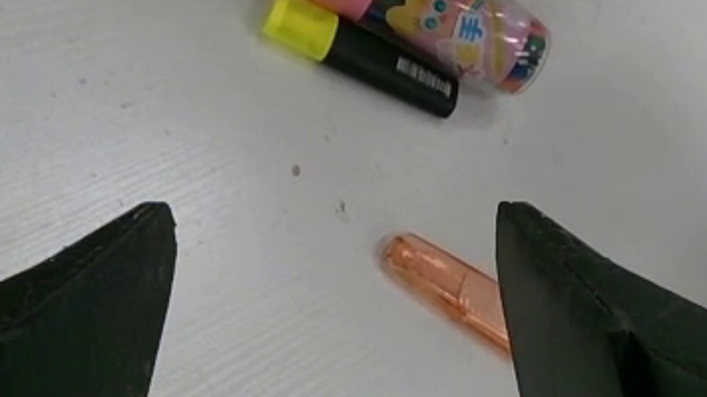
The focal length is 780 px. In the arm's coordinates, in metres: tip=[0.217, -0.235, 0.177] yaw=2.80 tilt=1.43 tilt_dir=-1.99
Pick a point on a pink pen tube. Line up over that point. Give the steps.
Pink pen tube: at (476, 30)
Where the gripper would land: (143, 389)
Gap right in the image ≈ 0.131 m
Gap up in the image ≈ 0.172 m
Image right, in the arm's axes = (cos(yaw), sin(yaw)) = (cos(2.80), sin(2.80)) = (-0.942, 0.335)
Image up, in the arm's axes = (-sin(yaw), cos(yaw)) = (-0.335, -0.942)
Move = gap right × image right + gap up × image up = 0.131 × (-0.942, 0.335) + 0.172 × (-0.335, -0.942) = (-0.181, -0.118) m
Goal = tip + move = (0.217, -0.235) + (-0.181, -0.118) = (0.036, -0.353) m
Distance to move = √((-0.181)² + (-0.118)²) = 0.216 m
Lined up to begin with (within 0.02 m)? 0.216 ≥ 0.02, so no
